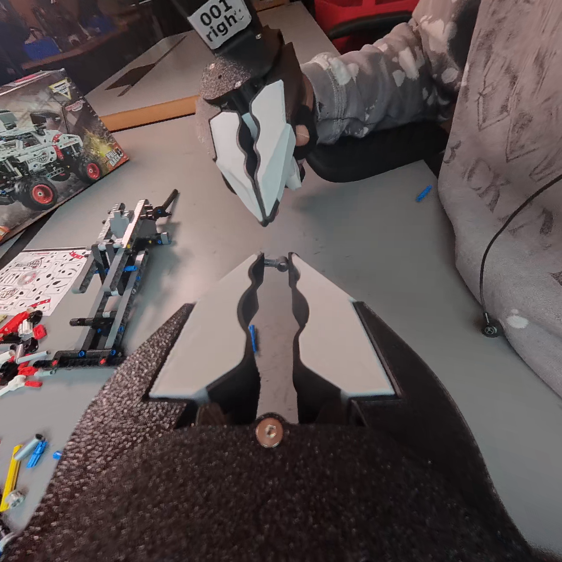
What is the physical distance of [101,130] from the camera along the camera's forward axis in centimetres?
41.9

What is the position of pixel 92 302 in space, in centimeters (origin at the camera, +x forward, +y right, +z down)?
(26.3, -21.1, 2.4)

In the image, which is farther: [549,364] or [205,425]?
[549,364]

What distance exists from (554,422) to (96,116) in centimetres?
66.1

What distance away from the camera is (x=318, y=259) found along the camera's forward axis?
0.243m

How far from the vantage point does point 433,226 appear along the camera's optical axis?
0.791 feet

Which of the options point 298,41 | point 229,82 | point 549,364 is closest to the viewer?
point 549,364

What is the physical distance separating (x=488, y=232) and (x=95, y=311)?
358 millimetres

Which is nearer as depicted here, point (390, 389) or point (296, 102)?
point (390, 389)

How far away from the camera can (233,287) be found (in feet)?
0.343

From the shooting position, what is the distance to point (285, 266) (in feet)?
0.487

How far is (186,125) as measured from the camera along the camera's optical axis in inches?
20.90

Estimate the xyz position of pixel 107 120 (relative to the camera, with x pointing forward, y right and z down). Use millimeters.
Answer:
(573, -421, -389)

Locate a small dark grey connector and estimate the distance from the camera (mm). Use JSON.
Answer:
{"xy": [277, 264], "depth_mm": 150}

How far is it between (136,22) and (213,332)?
457.1cm

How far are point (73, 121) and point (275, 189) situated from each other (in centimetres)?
45.5

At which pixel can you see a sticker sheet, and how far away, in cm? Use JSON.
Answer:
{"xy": [30, 279], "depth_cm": 30.4}

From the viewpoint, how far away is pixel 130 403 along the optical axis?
6.1 cm

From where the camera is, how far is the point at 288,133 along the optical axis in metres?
0.155
